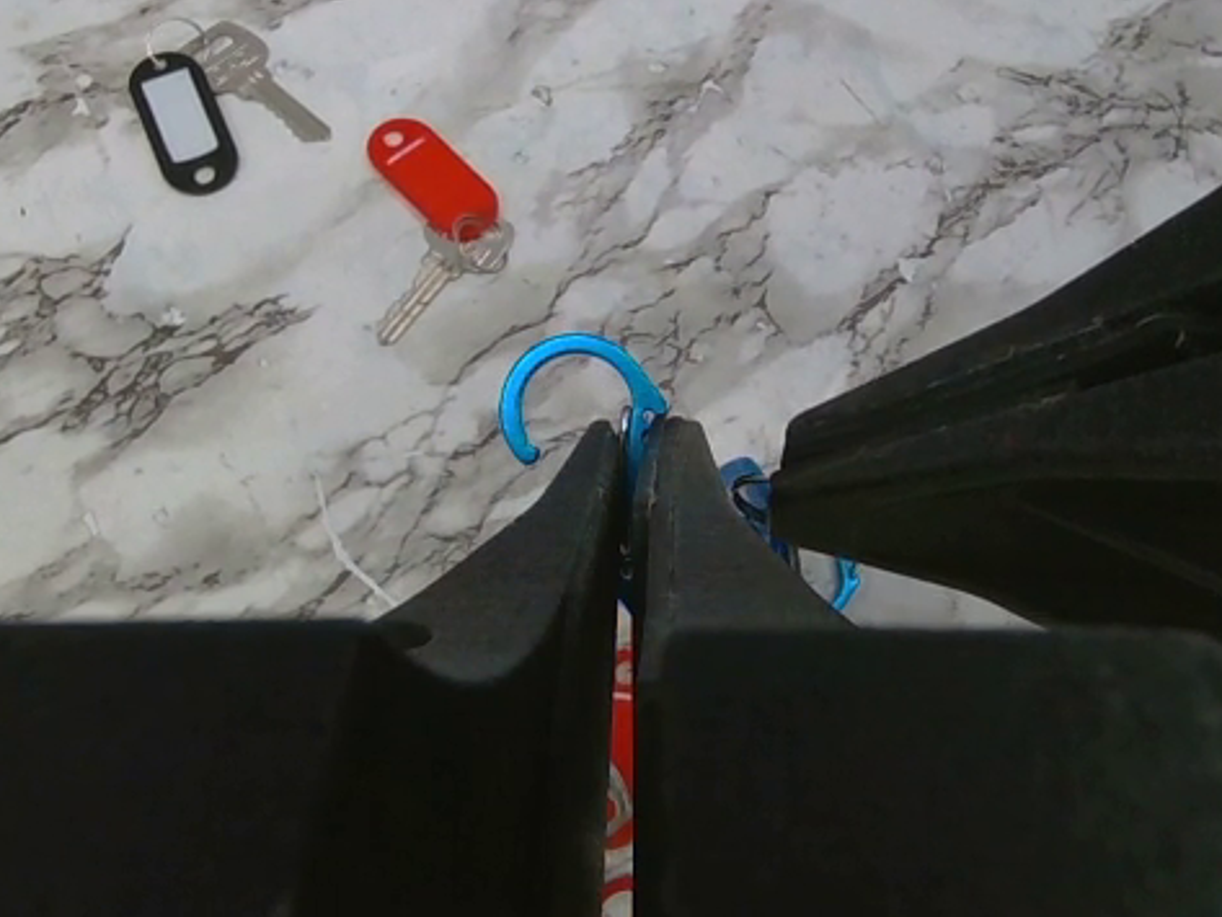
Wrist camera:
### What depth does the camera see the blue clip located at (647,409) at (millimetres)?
146 millimetres or so.

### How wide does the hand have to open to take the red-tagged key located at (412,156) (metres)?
Maybe 0.020 metres.

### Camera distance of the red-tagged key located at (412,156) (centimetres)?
Roughly 31.5 centimetres.

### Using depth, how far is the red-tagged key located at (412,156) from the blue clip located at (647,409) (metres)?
They're about 0.197 metres apart.

